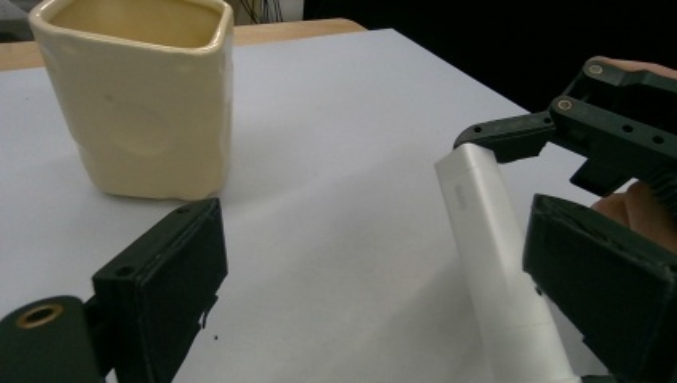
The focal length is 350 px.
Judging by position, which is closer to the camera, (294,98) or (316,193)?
(316,193)

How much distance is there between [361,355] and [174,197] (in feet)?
0.50

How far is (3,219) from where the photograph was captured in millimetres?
199

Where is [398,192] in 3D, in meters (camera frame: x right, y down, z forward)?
(0.050, 0.000, 0.292)

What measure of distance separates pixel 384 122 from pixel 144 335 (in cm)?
33.1

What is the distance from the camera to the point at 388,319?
209 millimetres

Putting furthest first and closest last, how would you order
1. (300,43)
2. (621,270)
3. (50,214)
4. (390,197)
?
1. (300,43)
2. (390,197)
3. (50,214)
4. (621,270)

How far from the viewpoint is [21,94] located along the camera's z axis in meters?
0.27

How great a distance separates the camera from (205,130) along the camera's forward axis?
19.5 centimetres

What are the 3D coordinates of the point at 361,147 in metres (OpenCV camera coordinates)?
(0.021, -0.041, 0.325)

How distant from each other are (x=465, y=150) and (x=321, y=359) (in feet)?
0.43

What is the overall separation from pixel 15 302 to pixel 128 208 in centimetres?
7.2

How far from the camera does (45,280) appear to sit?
18.0 cm

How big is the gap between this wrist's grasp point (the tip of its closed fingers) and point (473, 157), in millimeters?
55

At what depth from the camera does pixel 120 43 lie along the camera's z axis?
0.15m

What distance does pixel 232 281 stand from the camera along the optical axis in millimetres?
203

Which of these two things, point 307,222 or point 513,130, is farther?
point 307,222

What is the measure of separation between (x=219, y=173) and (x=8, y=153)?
0.14 meters

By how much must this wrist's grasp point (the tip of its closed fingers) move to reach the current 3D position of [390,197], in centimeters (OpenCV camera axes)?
(3.3, -0.3, 17.3)

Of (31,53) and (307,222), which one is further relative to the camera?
(31,53)

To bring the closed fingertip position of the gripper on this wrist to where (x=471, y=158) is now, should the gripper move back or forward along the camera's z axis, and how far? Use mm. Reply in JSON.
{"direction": "forward", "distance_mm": 24}

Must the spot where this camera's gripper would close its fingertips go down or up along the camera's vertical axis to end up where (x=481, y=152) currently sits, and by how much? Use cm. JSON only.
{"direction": "up", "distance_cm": 2.4}

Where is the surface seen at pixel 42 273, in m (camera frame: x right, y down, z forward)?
(-0.157, 0.043, 0.182)

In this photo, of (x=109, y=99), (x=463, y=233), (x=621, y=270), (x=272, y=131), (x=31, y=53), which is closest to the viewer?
(x=621, y=270)

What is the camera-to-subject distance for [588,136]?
0.14 meters

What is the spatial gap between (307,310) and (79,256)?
13.2cm

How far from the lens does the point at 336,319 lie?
0.20 meters
